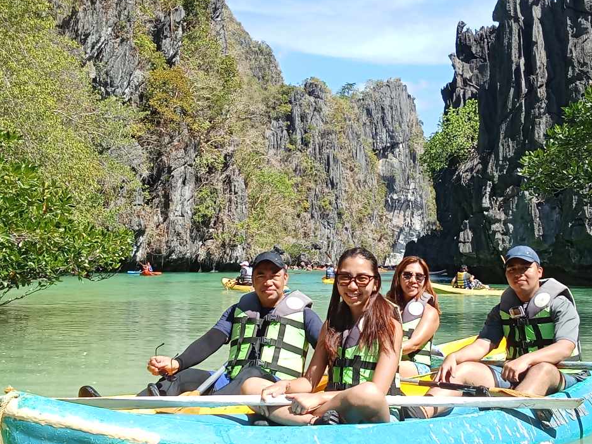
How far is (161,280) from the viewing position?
37252 millimetres

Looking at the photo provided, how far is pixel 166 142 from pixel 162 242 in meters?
5.73

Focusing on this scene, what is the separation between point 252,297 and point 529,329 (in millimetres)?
2021

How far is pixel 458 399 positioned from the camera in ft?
15.1

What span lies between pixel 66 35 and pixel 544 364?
99.4 feet

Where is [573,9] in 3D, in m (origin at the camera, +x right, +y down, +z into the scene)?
(13.98, -10.67, 36.54)

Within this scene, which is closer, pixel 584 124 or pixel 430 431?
pixel 430 431

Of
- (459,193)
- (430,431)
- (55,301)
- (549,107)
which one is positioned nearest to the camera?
(430,431)

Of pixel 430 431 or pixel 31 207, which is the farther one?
pixel 31 207

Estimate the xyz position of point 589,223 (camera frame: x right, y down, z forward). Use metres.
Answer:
(13.74, 0.06, 33.96)

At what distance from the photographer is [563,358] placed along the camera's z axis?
16.2 feet

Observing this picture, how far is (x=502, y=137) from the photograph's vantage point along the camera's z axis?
39.4 meters

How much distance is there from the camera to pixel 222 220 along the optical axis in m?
47.1

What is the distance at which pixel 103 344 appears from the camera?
11.1m

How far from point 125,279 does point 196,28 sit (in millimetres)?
18296

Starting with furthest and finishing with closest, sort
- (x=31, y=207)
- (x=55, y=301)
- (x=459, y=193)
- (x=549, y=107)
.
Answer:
(x=459, y=193), (x=549, y=107), (x=55, y=301), (x=31, y=207)

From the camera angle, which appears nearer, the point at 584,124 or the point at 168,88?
the point at 584,124

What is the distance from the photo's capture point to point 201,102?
44.0 meters

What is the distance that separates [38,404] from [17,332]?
9800 mm

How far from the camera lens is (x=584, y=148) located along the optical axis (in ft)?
40.7

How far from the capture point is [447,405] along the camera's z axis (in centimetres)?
466

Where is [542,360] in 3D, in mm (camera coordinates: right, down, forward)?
(1686, 949, 4973)

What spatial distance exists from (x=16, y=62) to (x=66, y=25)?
2078 centimetres
